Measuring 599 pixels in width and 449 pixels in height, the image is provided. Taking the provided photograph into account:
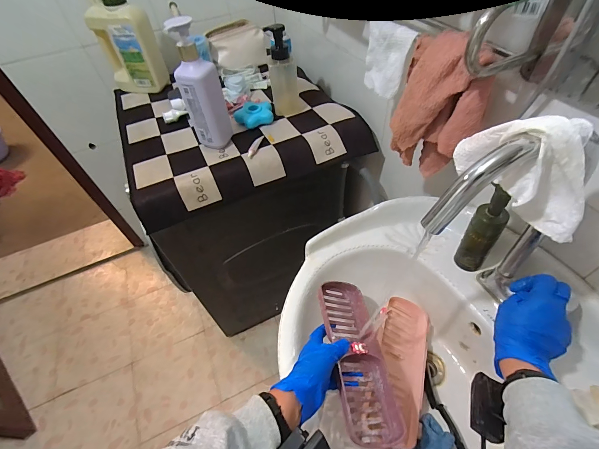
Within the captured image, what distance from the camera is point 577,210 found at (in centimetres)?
27.7

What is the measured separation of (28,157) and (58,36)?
6.001 feet

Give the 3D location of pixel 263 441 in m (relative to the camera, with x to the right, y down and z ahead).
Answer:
(-0.038, 0.228, 0.310)

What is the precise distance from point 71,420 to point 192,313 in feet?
1.782

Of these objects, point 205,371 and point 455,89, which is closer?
point 455,89

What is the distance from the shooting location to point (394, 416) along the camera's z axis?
0.432m

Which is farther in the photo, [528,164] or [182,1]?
[182,1]

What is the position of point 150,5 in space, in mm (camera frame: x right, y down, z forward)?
(-452, -665, 895)

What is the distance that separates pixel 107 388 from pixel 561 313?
1464mm

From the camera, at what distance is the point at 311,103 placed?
83.8 cm

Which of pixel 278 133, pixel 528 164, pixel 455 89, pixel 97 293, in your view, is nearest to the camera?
pixel 528 164

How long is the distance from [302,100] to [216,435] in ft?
2.500

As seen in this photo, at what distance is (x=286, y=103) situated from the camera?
789 mm

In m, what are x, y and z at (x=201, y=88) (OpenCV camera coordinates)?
(-0.199, -0.276, 0.597)

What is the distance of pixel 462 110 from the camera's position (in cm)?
40.7

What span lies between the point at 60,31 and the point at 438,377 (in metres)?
1.318

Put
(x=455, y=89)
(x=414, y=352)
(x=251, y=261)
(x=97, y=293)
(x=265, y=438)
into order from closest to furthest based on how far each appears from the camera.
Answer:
(x=265, y=438) → (x=455, y=89) → (x=414, y=352) → (x=251, y=261) → (x=97, y=293)

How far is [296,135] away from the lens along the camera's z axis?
733mm

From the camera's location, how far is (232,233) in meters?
0.801

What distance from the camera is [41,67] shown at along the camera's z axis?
90.1 cm

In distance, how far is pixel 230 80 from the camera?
2.714 feet

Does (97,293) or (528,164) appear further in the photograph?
(97,293)

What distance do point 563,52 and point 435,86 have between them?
0.133m
